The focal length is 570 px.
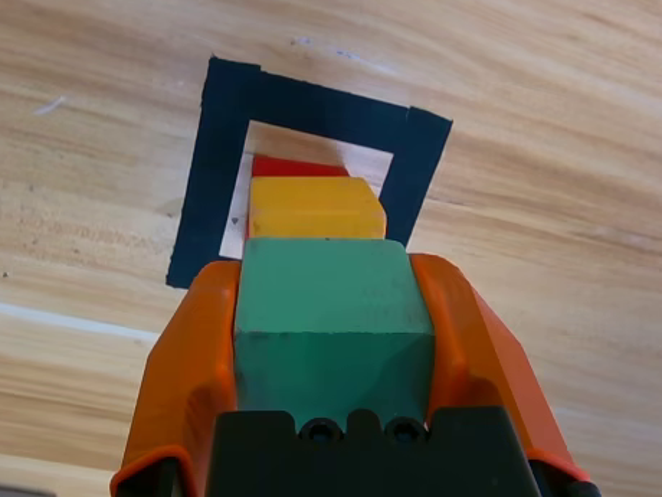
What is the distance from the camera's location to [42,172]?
227 millimetres

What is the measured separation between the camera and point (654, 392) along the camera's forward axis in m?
0.315

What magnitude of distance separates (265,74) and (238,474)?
0.182 m

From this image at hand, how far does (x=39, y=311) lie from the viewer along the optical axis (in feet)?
0.829

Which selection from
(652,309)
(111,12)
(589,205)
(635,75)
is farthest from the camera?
(652,309)

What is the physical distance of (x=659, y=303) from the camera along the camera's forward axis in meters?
0.291

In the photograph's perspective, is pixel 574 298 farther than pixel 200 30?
Yes

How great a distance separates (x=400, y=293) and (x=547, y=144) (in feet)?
0.517

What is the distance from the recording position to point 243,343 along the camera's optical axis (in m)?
0.114

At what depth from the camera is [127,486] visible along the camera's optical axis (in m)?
0.082

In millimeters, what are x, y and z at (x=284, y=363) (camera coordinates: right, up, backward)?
(-10, -24, -116)

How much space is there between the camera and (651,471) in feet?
1.114

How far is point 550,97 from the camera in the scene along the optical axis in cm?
24.1

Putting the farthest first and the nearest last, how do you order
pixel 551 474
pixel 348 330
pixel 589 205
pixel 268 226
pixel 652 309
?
1. pixel 652 309
2. pixel 589 205
3. pixel 268 226
4. pixel 348 330
5. pixel 551 474

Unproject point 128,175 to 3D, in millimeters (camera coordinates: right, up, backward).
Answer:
(-85, 31, -233)

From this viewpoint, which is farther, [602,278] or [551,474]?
[602,278]

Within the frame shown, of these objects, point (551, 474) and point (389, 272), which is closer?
point (551, 474)

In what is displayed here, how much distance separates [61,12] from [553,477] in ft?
0.713

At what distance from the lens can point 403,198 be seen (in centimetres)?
25.2

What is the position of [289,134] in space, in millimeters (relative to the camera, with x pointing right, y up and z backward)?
(-17, 47, -234)

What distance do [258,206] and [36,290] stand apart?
0.483 feet

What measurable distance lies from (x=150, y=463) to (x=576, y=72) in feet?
0.740

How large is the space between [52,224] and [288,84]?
0.387 ft
